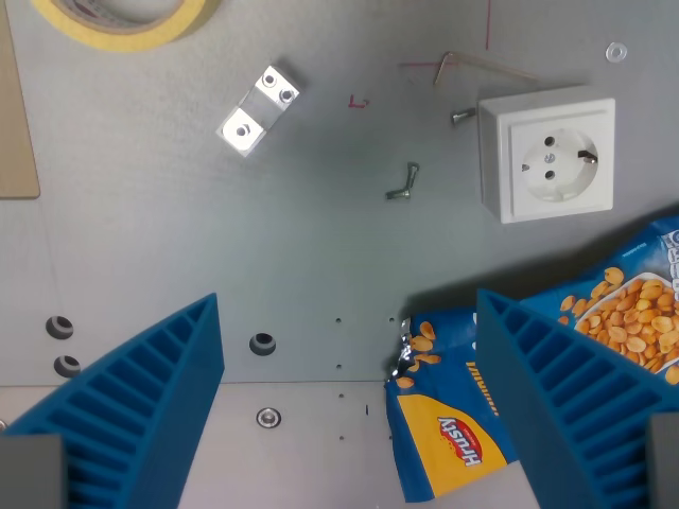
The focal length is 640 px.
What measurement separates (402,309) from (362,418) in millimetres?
90

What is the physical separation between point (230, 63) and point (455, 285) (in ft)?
0.645

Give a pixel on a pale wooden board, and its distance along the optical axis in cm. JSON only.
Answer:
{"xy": [16, 127], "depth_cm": 38.3}

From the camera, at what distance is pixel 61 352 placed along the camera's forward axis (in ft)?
1.446

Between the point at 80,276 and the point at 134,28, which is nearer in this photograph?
the point at 134,28

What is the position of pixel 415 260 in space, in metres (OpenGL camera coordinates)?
(0.047, 0.001, -0.415)

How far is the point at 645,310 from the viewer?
39.8 centimetres

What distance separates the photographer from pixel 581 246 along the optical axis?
411 millimetres

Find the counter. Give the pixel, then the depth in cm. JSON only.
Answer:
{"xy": [318, 244], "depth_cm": 41.1}

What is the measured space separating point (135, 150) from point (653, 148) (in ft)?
1.020

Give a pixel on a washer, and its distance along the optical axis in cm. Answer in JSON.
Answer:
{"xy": [616, 49], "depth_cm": 36.7}

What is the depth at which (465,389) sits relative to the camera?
40.6 centimetres

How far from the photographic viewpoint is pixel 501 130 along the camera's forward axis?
13.34 inches

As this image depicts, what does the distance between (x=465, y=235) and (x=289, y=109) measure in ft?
0.444

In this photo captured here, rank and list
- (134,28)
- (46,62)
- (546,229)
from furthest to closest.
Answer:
1. (546,229)
2. (46,62)
3. (134,28)

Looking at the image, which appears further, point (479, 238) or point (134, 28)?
point (479, 238)

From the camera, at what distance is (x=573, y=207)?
355 mm

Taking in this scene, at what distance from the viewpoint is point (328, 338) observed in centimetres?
43.7

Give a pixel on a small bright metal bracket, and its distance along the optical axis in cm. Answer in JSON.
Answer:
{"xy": [259, 109], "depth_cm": 35.6}

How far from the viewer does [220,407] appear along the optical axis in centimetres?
45.5

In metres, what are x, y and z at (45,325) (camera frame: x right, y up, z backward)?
(-0.199, -0.043, -0.433)

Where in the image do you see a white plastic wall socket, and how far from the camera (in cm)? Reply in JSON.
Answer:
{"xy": [552, 159], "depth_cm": 35.9}

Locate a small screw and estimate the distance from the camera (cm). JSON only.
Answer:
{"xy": [412, 176], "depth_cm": 39.1}
